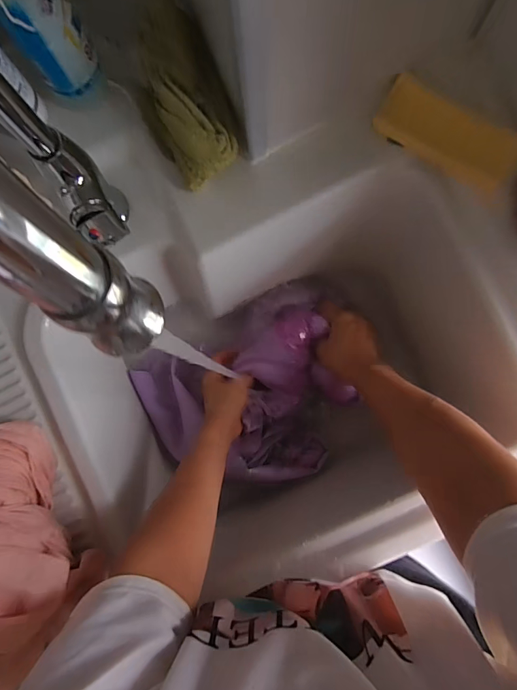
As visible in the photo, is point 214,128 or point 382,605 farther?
point 214,128

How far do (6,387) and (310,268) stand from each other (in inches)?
16.02

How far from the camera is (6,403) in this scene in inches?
17.36

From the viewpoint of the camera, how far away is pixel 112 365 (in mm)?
556

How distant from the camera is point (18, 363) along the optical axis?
44.4 cm

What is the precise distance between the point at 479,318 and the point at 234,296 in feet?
0.927

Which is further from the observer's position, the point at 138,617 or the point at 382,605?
the point at 382,605

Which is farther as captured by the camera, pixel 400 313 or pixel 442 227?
pixel 400 313

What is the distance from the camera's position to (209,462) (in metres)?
0.419

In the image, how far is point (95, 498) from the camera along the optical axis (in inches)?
16.06

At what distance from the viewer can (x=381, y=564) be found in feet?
1.225

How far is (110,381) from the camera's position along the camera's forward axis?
53.2 cm

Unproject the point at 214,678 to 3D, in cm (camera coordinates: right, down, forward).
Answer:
(-2.7, 20.4, 22.0)

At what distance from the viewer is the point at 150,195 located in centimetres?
44.1

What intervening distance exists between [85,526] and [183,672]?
24.0 centimetres

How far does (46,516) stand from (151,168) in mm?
360

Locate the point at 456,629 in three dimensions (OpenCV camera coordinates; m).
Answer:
(0.128, 0.185, 0.244)

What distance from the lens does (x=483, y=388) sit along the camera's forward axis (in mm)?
467

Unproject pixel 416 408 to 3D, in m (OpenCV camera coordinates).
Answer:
(0.147, 0.061, 0.374)

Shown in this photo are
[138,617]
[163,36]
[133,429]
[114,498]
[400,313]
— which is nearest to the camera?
[138,617]

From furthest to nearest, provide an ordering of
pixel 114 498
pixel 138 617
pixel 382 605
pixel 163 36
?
1. pixel 114 498
2. pixel 163 36
3. pixel 382 605
4. pixel 138 617

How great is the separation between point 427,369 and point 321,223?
247mm

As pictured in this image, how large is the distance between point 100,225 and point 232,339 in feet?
0.938
